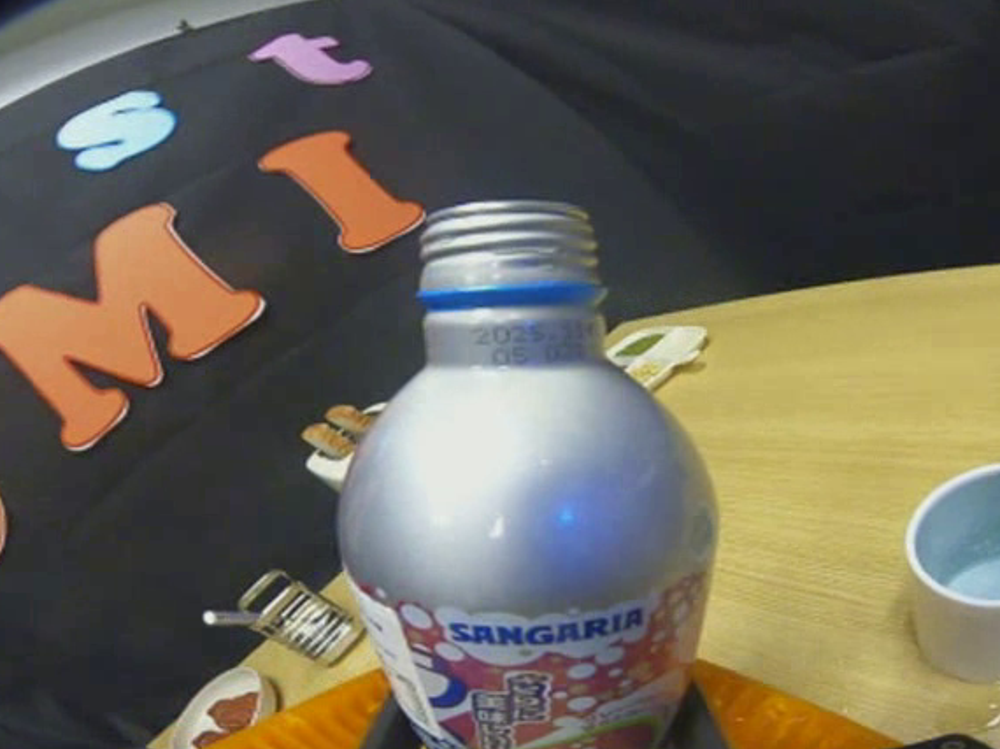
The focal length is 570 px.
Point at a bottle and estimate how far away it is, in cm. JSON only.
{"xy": [530, 486], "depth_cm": 7.3}
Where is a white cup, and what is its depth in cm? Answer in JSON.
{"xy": [974, 535], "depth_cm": 17.1}
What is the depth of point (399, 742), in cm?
10.3
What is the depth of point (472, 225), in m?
0.07
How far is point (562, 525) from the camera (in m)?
0.07
